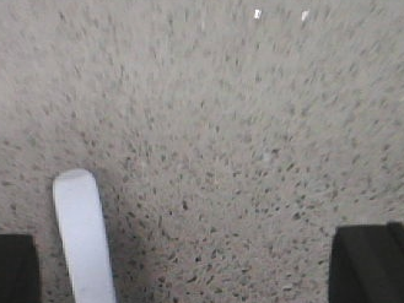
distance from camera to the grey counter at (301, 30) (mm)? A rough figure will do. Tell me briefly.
Close to 305 mm.
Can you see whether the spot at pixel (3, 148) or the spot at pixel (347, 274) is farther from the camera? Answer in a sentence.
The spot at pixel (3, 148) lies farther out.
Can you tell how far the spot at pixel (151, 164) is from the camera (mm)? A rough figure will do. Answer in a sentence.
The camera is 273 mm from the spot at pixel (151, 164).
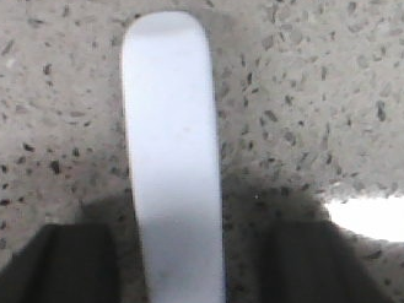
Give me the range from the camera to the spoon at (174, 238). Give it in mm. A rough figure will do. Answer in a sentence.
It's about 118 mm away.
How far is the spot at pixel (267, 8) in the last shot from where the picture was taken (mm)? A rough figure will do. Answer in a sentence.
It's about 123 mm away.
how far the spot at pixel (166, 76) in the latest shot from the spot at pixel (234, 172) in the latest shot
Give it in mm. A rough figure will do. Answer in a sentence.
My estimate is 26 mm.
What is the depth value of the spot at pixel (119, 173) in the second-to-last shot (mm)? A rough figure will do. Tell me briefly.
Maybe 269 mm.
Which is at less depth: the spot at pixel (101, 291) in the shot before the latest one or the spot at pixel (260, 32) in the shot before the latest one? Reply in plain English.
The spot at pixel (101, 291) in the shot before the latest one, by the look of it.
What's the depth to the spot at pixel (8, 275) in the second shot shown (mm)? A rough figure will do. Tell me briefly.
Roughly 90 mm from the viewpoint.
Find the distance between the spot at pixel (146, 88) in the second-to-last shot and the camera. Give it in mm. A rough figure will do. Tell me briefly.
Close to 282 mm.
